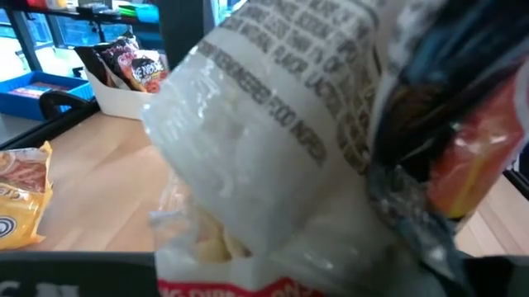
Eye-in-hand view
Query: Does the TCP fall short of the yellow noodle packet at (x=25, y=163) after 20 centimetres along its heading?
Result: No
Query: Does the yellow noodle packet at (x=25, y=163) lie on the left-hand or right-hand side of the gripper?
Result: Left
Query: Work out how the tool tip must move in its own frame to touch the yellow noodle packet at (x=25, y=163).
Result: Left by 26.6 centimetres, then down by 5.2 centimetres, then forward by 16.1 centimetres
